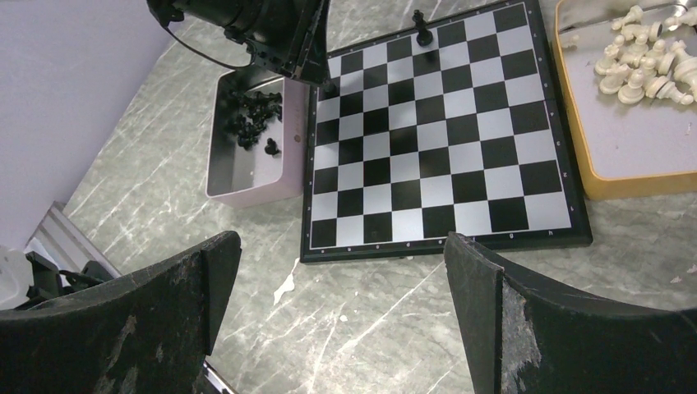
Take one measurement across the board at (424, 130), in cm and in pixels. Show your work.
Actual size ≈ 28.0 cm
Endpoints: (307, 138), (564, 122)
Size in pixels = √((564 − 307)² + (138 − 122)²) = 257 px
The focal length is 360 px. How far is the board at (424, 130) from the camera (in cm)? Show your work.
Depth = focal length × actual size ÷ size in pixels = 360 × 28.0 ÷ 257 = 39.2 cm
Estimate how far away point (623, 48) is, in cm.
34.1
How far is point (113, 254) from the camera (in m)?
0.554
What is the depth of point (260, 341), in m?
0.404
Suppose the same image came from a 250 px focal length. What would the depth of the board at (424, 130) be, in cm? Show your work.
Depth = focal length × actual size ÷ size in pixels = 250 × 28.0 ÷ 257 = 27.2 cm
